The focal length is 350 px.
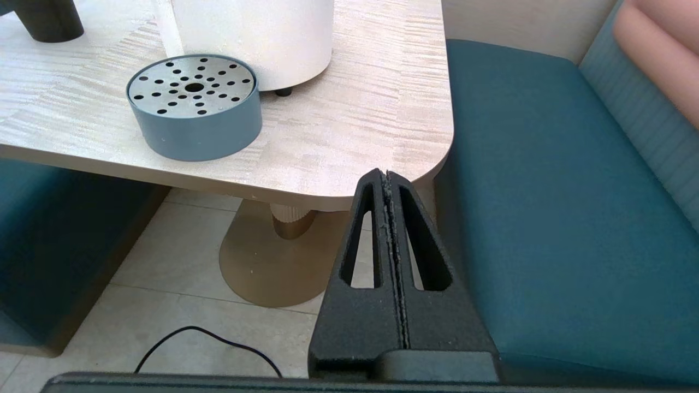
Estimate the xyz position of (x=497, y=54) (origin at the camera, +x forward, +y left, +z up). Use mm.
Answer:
(1125, -470, 463)

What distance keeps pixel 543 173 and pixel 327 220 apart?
2.183 ft

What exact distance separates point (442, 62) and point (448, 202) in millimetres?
371

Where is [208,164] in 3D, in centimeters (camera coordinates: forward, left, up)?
(32.1, 13.1, 3.1)

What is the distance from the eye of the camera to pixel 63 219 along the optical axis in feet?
2.382

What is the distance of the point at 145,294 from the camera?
0.920 metres

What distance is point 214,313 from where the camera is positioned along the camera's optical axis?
0.901 meters

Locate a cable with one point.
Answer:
(192, 327)

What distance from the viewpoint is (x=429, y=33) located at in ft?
1.801

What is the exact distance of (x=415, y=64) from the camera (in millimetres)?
477

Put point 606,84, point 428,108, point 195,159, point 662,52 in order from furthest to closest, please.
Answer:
1. point 606,84
2. point 662,52
3. point 428,108
4. point 195,159

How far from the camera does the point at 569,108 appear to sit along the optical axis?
0.922m

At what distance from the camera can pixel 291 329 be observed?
2.926ft

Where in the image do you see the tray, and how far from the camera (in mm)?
(194, 103), 306 mm

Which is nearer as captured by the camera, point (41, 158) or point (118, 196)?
point (41, 158)

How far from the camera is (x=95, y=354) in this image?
2.673ft

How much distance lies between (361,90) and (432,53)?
147 millimetres

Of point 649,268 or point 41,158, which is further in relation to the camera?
point 649,268

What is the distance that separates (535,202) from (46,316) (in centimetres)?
102.2
